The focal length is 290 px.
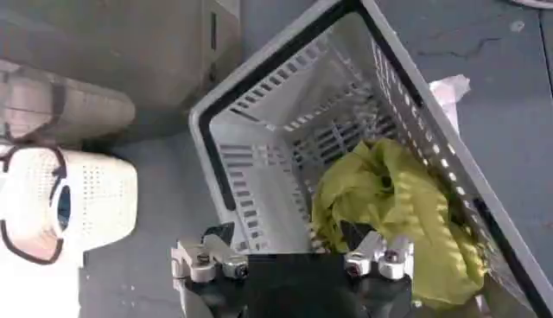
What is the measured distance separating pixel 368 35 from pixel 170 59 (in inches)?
14.04

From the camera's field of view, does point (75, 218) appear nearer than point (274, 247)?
No

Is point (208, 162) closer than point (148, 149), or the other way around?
point (208, 162)

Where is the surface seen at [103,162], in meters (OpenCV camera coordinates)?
(-0.495, -0.002, 0.806)

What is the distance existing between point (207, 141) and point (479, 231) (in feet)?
1.22

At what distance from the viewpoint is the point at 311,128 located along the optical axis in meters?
0.57

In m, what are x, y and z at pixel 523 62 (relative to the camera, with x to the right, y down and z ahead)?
(0.354, -0.144, 0.408)

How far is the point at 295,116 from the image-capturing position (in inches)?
21.16

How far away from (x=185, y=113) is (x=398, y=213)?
20.02 inches

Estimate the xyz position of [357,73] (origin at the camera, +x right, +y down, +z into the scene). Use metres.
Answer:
(0.127, -0.143, 0.453)

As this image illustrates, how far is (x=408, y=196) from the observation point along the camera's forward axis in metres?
0.34

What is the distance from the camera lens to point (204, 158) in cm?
43.8

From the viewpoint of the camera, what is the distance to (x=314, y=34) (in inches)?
14.16

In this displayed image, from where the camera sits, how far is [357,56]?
1.357ft

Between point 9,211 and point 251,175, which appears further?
point 9,211

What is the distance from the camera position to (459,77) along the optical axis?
44.8cm

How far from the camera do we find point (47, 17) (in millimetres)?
366

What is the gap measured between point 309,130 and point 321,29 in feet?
0.79

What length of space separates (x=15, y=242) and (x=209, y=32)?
0.89 meters

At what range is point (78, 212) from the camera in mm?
727

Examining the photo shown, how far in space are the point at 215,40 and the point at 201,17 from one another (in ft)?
0.17
